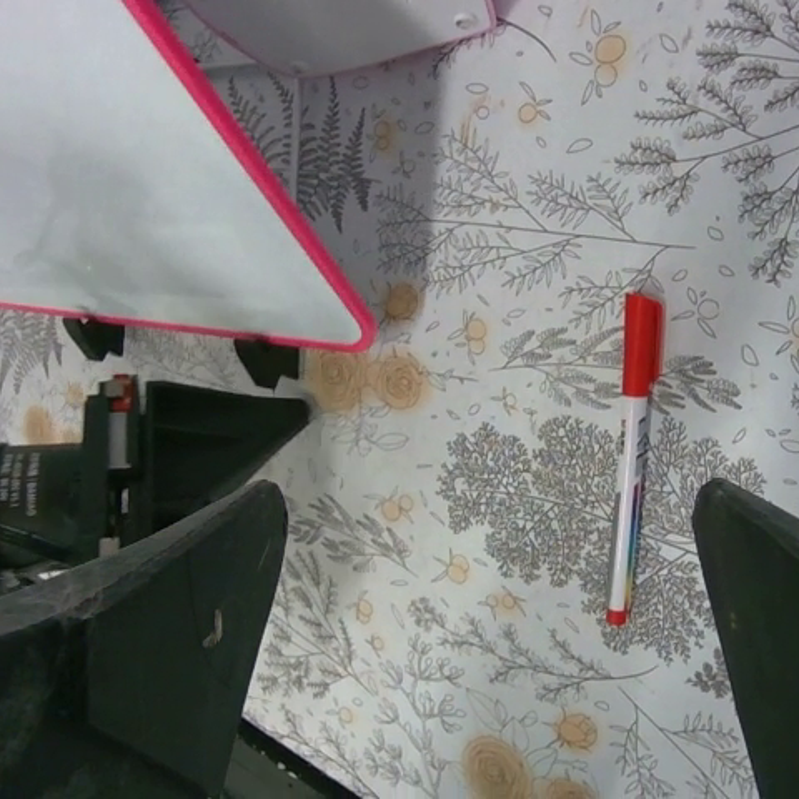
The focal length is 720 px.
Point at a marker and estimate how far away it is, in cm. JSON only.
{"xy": [640, 307], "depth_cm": 28.7}
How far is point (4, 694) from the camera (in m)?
0.065
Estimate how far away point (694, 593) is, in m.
0.301
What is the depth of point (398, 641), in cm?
38.2
